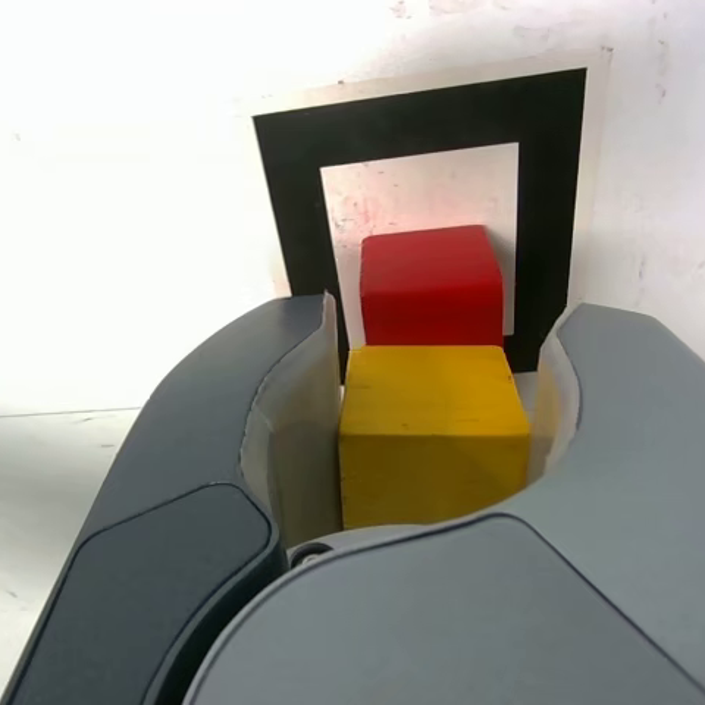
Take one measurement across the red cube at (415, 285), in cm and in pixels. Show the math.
Actual size ≈ 4.0 cm
Endpoints: (360, 285), (503, 285)
Size in pixels = 503 − 360 = 143 px
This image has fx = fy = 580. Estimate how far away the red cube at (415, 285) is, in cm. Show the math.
Distance from the camera = focal length × actual size / size in pixels = 580 × 4.0 / 143 = 16.2 cm
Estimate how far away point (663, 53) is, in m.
0.156
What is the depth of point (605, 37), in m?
0.155
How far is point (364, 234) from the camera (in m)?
0.193
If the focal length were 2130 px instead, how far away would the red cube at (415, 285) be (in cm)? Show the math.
Distance from the camera = focal length × actual size / size in pixels = 2130 × 4.0 / 143 = 59.6 cm
